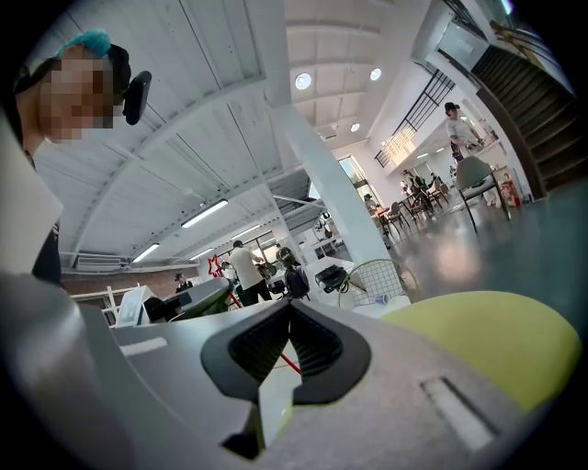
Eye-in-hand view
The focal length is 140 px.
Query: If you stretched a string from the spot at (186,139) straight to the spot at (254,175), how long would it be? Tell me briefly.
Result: Roughly 1.58 meters in a straight line.
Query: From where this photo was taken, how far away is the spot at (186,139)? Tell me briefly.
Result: 1.34 meters, roughly.
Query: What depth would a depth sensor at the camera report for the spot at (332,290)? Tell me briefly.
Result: Looks like 1.20 meters.
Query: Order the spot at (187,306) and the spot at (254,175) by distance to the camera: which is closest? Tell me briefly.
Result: The spot at (187,306) is closer.
